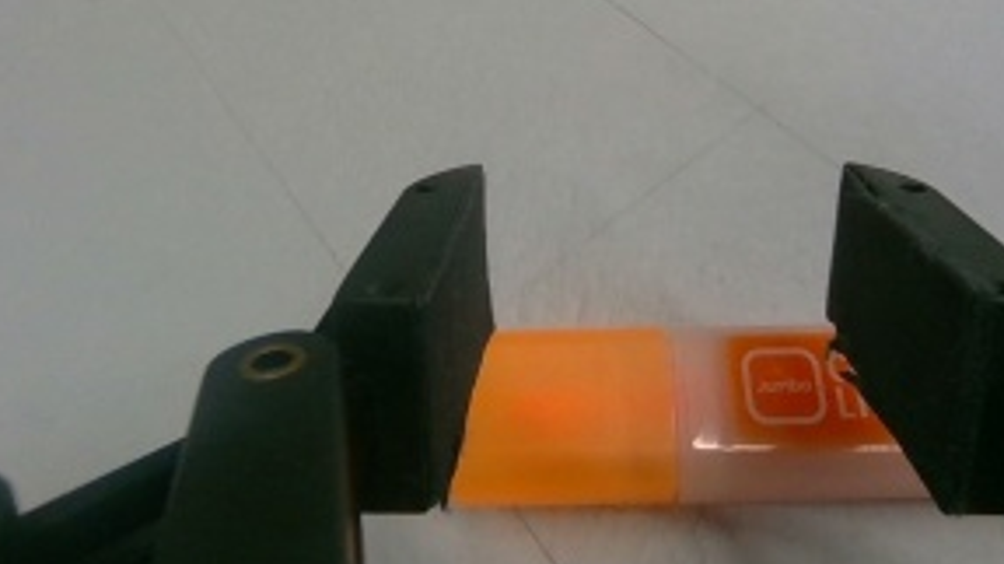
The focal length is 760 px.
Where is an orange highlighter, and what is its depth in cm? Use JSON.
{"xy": [627, 418], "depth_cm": 11.6}
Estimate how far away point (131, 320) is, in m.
0.154
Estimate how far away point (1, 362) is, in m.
0.151
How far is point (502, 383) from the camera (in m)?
0.121
